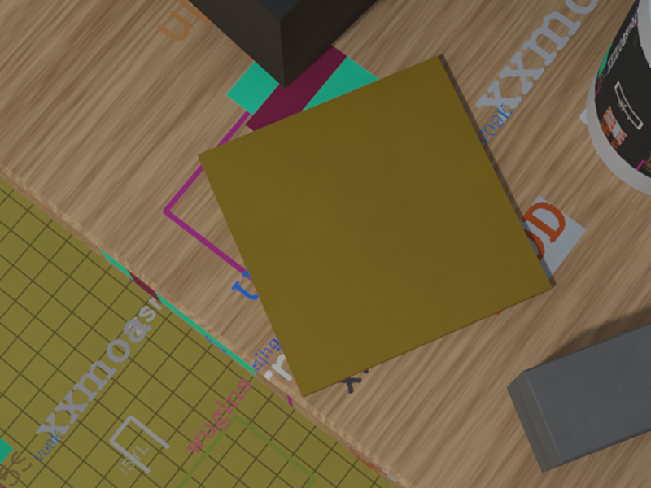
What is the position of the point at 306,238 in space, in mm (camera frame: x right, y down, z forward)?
(-6, -2, 433)

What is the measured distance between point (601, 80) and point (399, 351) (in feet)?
0.36

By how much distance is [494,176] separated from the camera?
43.9cm

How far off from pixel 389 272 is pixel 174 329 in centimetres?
63.7

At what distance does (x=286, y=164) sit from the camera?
0.44 meters

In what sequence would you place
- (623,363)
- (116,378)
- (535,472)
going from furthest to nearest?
(116,378) > (535,472) > (623,363)

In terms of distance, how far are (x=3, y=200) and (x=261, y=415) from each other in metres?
0.28

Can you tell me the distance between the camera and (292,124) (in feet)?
1.45

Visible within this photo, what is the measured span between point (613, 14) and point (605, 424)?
0.507ft

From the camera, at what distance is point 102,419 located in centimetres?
103.0

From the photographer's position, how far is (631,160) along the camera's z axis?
1.389 feet

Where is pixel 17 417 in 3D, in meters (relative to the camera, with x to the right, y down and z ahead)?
(-0.246, 0.139, 1.030)

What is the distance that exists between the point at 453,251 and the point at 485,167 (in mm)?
32

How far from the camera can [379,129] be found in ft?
1.45

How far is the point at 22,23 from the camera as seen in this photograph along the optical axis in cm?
45.6

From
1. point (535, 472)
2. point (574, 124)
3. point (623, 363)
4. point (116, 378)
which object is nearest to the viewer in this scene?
point (623, 363)

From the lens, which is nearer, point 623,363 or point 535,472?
point 623,363

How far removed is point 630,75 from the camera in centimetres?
38.9

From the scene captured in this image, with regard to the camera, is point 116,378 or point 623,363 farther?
point 116,378

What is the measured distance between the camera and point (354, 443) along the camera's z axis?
0.42 m

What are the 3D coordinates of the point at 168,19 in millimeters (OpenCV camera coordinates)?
(-56, -80, 456)

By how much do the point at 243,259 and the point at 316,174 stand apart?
0.04 meters

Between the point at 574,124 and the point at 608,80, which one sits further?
the point at 574,124
